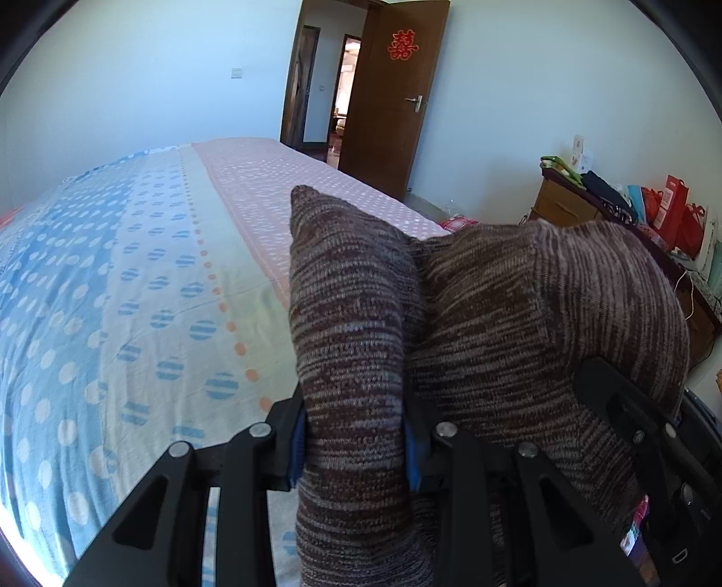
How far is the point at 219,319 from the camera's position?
0.260 meters

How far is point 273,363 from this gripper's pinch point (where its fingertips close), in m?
0.126

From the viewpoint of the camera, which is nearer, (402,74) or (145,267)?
(145,267)

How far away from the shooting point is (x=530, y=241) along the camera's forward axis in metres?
0.095

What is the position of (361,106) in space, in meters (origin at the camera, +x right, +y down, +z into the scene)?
(0.080, -1.949, 2.156)

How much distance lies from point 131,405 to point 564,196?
1392mm

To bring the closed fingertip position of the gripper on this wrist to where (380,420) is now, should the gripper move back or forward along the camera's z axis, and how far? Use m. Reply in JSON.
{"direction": "back", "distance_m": 0.051}

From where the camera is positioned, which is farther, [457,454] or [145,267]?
[145,267]

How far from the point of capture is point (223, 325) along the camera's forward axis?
0.254 meters

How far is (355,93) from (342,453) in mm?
2992

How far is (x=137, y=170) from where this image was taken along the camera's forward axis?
618mm

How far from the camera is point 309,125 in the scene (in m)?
3.424

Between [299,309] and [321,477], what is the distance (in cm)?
6.2

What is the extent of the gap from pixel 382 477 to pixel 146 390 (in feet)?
0.717

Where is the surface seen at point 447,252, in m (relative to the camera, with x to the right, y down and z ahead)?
(0.045, -0.027, 0.126)

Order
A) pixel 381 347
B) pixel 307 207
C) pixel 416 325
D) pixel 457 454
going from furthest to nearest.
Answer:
pixel 307 207, pixel 416 325, pixel 381 347, pixel 457 454

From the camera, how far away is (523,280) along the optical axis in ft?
0.293

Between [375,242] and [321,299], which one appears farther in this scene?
[375,242]

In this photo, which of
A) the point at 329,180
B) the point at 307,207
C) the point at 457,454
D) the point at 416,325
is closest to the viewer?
the point at 457,454

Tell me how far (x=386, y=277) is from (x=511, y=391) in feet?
0.220

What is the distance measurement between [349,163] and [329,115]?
1.751 metres

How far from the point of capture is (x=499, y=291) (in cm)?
9.6

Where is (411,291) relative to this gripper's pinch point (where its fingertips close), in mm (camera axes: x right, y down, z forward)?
(26, -42, -9)

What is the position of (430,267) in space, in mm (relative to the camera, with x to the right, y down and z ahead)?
(37, -19, 129)

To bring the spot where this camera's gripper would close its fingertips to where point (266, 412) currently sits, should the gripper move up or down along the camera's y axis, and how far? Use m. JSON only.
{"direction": "down", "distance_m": 0.046}

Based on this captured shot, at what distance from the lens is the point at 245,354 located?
234mm

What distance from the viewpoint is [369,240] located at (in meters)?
0.120
